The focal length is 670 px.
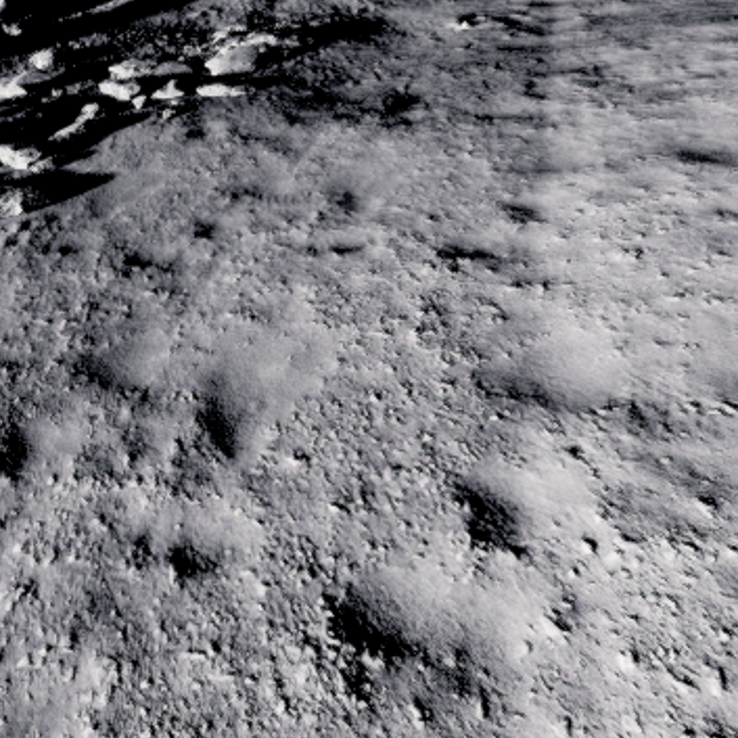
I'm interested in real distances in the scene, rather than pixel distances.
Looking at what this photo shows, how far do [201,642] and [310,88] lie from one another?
11718 mm

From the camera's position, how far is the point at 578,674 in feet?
12.5

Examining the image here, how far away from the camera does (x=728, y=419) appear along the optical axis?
4.74 meters

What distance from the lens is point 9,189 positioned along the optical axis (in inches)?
408

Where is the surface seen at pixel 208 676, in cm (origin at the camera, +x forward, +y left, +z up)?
(411, 96, -174)

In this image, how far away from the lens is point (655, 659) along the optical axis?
12.4 feet

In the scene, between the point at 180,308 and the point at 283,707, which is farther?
the point at 180,308

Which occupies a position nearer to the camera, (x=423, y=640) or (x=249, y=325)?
(x=423, y=640)

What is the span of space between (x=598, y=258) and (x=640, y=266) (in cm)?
40

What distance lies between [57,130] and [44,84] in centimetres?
289

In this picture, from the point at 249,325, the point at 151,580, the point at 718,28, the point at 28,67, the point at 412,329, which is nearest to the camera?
the point at 151,580

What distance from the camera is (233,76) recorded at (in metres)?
14.5

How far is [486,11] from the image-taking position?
1641cm

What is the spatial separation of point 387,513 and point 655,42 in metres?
10.2

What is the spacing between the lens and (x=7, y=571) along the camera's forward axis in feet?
16.2

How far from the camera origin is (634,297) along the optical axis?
5.94 metres

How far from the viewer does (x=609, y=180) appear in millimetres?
7714

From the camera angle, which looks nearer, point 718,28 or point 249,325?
point 249,325

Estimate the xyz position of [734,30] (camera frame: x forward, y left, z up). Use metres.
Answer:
(10.68, -5.63, 5.33)

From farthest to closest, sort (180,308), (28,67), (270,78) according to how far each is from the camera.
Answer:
(28,67), (270,78), (180,308)

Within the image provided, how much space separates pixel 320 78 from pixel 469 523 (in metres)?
11.8

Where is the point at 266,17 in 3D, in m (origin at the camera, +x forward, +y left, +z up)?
(18.68, 3.05, 10.67)

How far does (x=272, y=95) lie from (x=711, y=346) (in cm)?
1060
